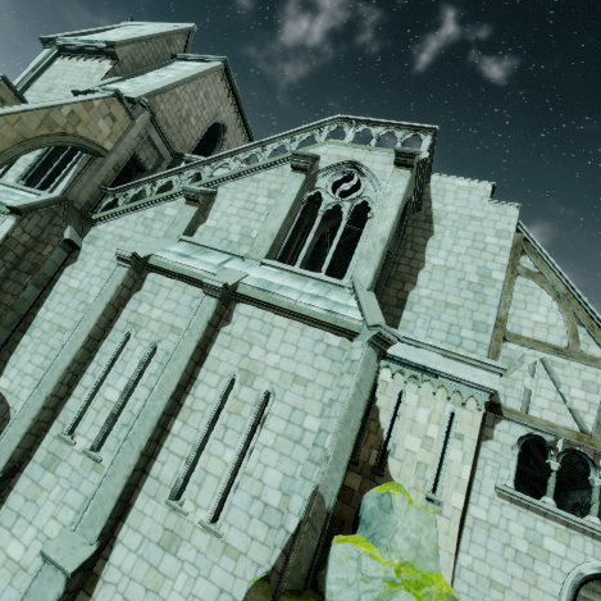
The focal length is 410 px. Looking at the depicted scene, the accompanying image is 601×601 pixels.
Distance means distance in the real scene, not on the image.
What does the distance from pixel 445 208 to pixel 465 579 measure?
36.9 ft

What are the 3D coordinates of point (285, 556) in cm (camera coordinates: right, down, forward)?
(-33, 474, 823)

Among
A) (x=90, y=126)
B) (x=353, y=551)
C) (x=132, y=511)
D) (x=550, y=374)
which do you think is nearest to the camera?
(x=353, y=551)

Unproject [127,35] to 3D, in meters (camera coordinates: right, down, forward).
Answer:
(-9.50, -14.61, 20.48)

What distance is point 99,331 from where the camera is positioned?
11.1 m

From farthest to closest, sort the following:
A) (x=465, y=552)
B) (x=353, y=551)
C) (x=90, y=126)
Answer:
(x=90, y=126)
(x=465, y=552)
(x=353, y=551)

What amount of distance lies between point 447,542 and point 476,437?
2.64m

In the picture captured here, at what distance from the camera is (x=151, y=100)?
16680 millimetres

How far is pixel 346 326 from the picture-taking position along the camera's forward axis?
10.1 metres

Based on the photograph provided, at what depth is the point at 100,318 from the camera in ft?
36.1

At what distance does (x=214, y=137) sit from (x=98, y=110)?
12632mm

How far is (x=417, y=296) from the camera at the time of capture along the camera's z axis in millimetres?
14193

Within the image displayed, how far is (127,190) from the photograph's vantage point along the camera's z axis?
1498 cm

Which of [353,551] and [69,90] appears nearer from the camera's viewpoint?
[353,551]

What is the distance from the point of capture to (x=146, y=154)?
17.3 m

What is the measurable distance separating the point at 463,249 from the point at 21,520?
14.8 m

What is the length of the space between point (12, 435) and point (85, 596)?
400 cm

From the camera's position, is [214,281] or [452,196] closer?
[214,281]

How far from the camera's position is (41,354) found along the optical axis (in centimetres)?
1259

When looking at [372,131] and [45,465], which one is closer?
[45,465]

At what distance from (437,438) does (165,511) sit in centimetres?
726

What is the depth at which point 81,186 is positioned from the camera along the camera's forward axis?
1461cm

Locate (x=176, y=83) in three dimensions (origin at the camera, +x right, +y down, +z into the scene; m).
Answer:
(-5.67, -9.91, 17.40)
